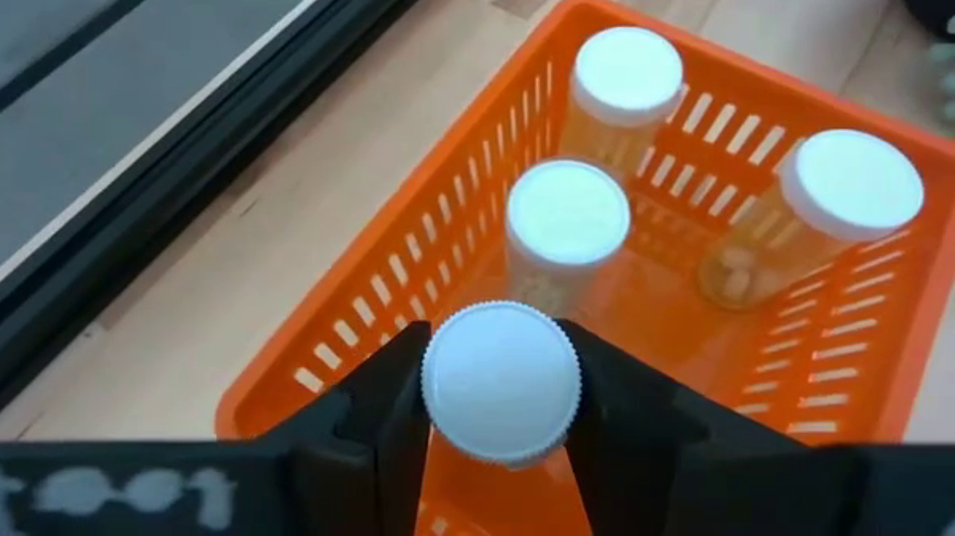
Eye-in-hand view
If something struck the small bright orange plastic basket at 812,363 on its right as seen in the photo, would the small bright orange plastic basket at 812,363 move toward the edge or the middle of the frame?
Answer: The middle.
Which side edge of the image is the small bright orange plastic basket at 812,363 close to, left or right?
Answer: Right.
If a hook dragged the pale pill bottle at 844,199 horizontally until it lined up with the picture's centre, would it move left or right?
Answer: Left.
